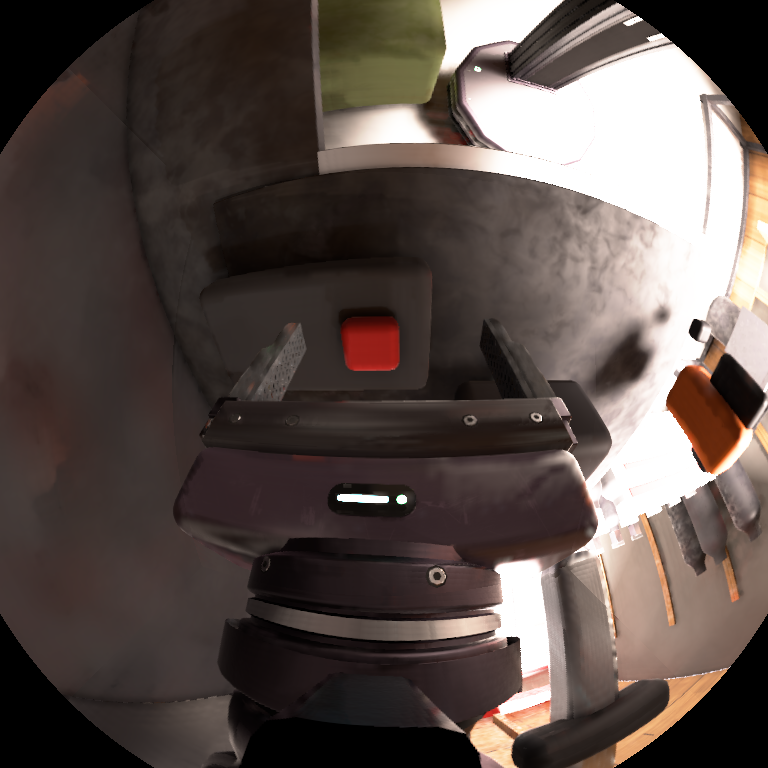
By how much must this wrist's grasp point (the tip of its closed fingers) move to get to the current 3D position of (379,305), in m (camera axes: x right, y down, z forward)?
(-0.009, -0.042, 0.083)

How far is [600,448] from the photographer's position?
21.2cm

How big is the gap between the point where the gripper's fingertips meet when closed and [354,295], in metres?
0.098

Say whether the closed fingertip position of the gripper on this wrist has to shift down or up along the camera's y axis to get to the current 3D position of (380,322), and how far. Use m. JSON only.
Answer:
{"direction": "up", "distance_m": 0.024}

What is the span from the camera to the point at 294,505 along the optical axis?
0.174 feet

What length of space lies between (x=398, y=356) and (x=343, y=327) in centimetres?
6.0

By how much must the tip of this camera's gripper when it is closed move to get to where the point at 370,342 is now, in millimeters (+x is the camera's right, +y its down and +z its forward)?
(-17, -7, 84)

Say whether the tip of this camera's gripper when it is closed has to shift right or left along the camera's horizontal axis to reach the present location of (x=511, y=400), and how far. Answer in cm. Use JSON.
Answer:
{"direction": "right", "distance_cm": 3.5}

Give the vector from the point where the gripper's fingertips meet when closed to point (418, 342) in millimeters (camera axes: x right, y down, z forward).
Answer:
(30, -11, 107)

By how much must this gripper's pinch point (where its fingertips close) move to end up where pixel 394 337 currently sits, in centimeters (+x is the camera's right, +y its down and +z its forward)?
(0.5, -1.1, 8.2)

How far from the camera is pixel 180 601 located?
0.266 m

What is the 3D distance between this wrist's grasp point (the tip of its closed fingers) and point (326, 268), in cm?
12.0

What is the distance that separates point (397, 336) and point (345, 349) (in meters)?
0.051

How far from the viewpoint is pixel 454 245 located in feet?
0.858

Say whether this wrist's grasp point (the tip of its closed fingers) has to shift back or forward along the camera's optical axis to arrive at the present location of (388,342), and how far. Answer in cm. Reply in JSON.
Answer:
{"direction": "forward", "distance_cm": 8.3}

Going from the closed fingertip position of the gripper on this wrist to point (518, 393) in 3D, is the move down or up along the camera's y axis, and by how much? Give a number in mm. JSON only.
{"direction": "down", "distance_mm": 35}

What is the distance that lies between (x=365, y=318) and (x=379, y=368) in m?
0.051

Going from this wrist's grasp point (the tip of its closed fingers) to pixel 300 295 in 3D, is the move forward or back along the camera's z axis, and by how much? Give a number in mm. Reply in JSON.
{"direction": "forward", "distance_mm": 79}

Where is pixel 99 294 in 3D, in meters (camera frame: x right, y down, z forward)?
(-0.369, -0.116, 0.194)

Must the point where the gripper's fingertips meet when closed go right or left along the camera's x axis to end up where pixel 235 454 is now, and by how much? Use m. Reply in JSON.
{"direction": "left", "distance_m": 0.045}
